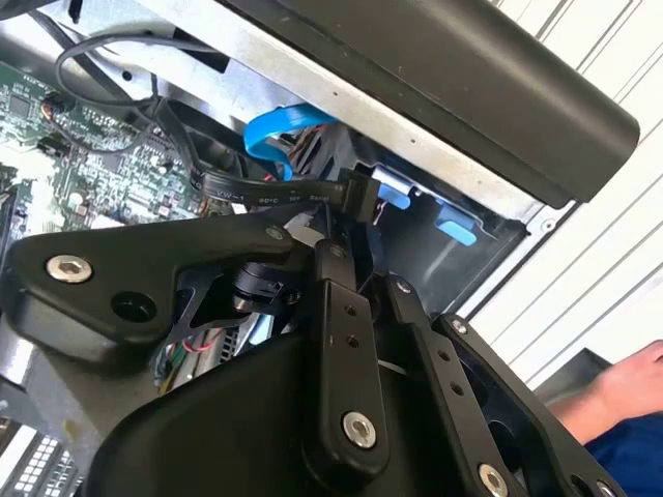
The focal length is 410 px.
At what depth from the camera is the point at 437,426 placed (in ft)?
0.25

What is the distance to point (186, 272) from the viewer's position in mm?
87

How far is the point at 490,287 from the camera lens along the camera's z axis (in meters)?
0.16

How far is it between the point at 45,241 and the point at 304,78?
79 millimetres

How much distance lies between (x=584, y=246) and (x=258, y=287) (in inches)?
13.57

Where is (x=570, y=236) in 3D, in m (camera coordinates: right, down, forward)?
(0.207, -0.009, 0.350)

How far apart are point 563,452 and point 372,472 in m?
0.05

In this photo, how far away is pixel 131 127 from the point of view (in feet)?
0.88

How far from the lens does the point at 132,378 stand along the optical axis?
0.07 meters

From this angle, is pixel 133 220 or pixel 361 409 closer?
pixel 361 409

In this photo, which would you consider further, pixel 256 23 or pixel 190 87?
pixel 190 87

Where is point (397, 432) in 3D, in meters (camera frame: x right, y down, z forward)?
(0.013, 0.036, 0.079)

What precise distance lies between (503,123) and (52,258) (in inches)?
4.88

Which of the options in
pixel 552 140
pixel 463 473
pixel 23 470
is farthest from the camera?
pixel 23 470

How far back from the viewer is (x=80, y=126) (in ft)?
0.87

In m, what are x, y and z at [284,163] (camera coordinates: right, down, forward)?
(-0.020, -0.037, 0.184)

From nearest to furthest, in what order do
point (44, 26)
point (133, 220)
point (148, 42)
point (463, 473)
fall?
point (463, 473) → point (148, 42) → point (44, 26) → point (133, 220)

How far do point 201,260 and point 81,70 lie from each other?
9.43 inches

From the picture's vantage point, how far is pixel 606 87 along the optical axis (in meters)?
0.29

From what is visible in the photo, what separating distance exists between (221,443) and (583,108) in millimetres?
141

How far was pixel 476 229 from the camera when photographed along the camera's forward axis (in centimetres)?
15.9

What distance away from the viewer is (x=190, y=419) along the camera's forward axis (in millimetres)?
62

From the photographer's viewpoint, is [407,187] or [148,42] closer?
[407,187]
